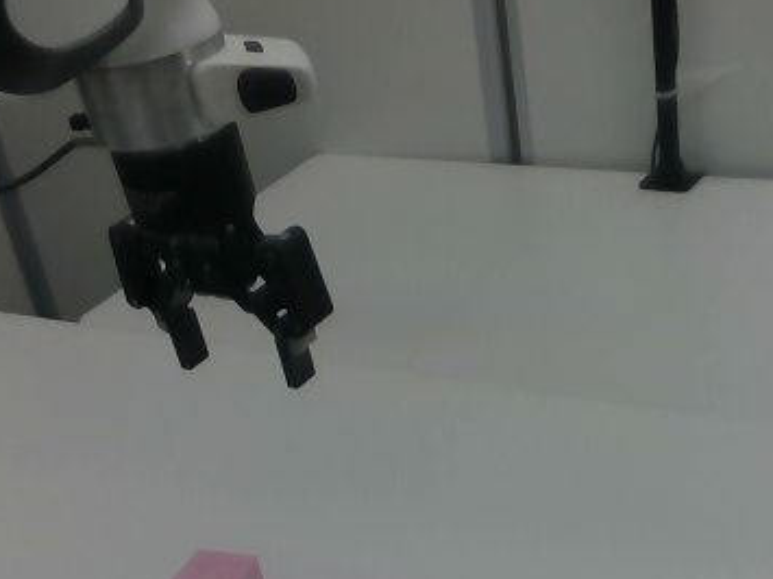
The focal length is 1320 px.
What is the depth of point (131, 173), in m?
0.757
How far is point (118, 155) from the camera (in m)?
0.776
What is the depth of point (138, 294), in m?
0.858
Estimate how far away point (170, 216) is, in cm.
76.5
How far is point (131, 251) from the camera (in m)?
0.837
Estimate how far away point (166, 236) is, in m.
0.774
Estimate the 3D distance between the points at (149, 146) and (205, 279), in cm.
9.6
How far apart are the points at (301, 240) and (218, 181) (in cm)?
5.8
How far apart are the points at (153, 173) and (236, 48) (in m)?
0.084
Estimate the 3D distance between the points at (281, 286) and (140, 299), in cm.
12.9
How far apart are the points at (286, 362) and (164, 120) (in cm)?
16.7
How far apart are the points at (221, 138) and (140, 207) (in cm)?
6.2
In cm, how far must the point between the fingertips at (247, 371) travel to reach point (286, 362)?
5.3
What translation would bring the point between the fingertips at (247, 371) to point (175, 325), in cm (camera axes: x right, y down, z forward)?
-4.7, -3.0, -0.2
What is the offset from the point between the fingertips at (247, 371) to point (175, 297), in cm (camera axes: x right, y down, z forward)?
-4.1, -4.5, -2.6
